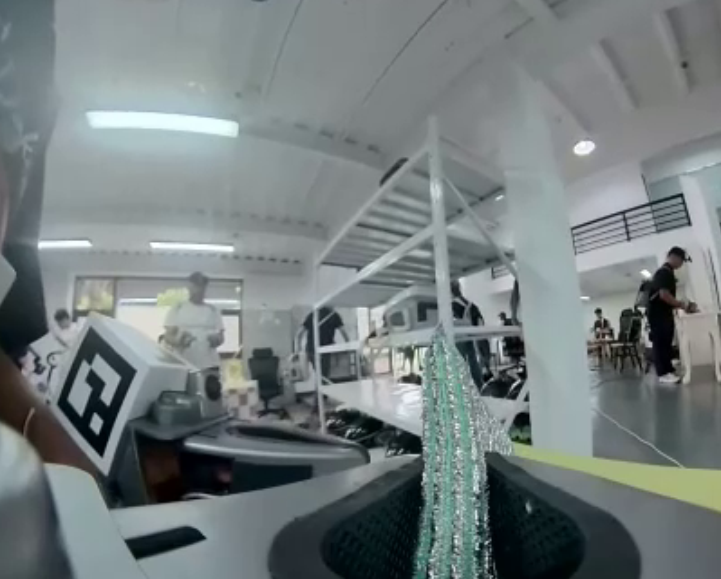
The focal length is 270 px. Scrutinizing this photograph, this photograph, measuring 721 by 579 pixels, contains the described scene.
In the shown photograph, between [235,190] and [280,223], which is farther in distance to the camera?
[280,223]

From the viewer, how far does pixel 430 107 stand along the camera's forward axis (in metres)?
2.041

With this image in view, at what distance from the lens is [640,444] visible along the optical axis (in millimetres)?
867

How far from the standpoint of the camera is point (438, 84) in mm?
1813

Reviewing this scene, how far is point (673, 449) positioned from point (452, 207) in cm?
202.8

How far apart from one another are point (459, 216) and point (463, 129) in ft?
2.772

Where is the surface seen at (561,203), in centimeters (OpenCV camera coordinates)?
(94.0, -46.1, 107.7)

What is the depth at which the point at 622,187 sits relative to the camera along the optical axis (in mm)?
4241

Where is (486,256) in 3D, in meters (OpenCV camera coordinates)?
(0.670, -0.197, 1.372)

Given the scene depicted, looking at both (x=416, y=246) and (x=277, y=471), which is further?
(x=416, y=246)

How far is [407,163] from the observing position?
51.49 inches

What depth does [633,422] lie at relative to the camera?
3.749 feet

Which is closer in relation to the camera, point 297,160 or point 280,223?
point 297,160

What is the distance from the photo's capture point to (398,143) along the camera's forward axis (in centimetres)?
251.4

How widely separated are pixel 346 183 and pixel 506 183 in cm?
235.3

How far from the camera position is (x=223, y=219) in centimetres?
400.2

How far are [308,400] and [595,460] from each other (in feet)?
14.967

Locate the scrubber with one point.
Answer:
(450, 552)
